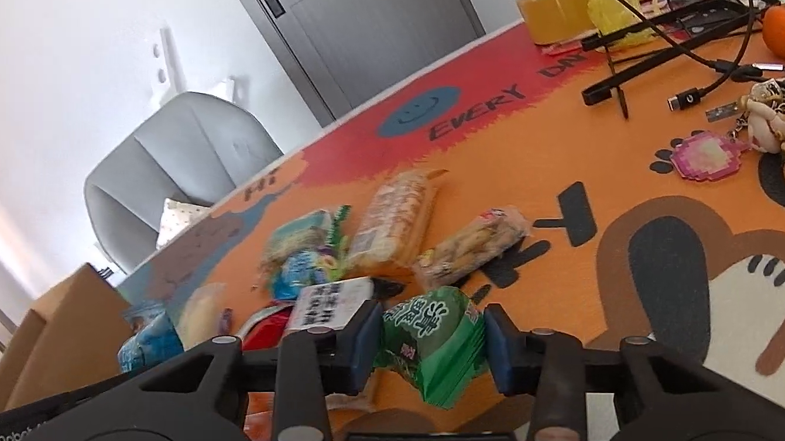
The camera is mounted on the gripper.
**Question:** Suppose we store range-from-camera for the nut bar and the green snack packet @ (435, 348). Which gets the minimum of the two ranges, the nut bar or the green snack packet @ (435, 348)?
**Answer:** the green snack packet

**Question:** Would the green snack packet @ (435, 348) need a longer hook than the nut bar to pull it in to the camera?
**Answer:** no

